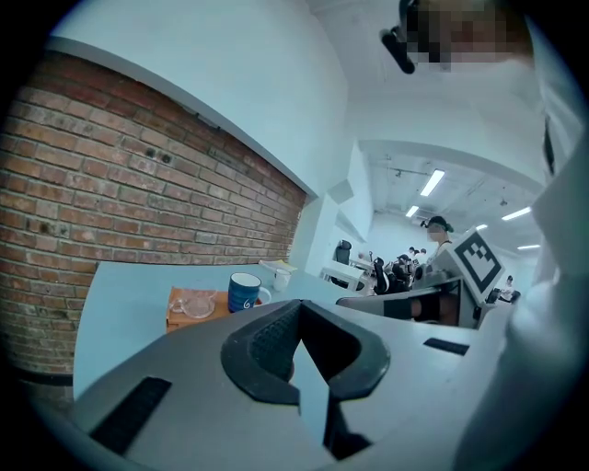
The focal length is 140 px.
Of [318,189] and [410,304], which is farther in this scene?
[318,189]

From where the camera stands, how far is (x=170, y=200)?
448mm

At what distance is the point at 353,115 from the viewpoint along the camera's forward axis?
1.196 metres

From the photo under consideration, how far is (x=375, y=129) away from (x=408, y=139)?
328mm

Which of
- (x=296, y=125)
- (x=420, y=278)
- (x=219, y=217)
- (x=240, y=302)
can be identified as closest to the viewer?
(x=420, y=278)

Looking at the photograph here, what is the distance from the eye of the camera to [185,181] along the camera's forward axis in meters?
0.480

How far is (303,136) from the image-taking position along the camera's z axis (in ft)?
2.688

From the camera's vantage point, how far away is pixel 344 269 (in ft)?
5.631

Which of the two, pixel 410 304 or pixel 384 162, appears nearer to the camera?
pixel 410 304

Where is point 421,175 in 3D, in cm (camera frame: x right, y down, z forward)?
(274.2, -130.2, 230.3)

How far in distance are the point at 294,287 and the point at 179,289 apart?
0.560 meters

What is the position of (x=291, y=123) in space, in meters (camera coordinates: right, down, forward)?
(-0.034, -0.663, 0.702)

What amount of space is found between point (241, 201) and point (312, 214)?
656 mm

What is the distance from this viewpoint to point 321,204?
119.4cm

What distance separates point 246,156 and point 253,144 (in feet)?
0.347

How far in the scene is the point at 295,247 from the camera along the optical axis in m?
1.249

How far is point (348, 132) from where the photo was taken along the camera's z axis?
1167 millimetres

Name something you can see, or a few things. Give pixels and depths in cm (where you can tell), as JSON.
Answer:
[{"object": "blue mug", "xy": [245, 292], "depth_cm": 28.4}, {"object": "clear glass cup", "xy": [196, 305]}]
